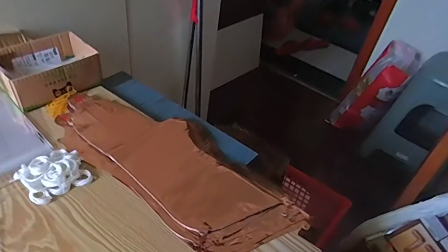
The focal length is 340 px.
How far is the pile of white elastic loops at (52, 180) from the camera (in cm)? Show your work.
Edge pixels: (11, 182), (75, 150)
True size ~ 11.4 cm
Size in pixels = sqrt((75 - 11)**2 + (182 - 150)**2) = 72 px
Distance from the camera = focal length * true size / size in pixels = 340 * 11.4 / 72 = 53.8 cm
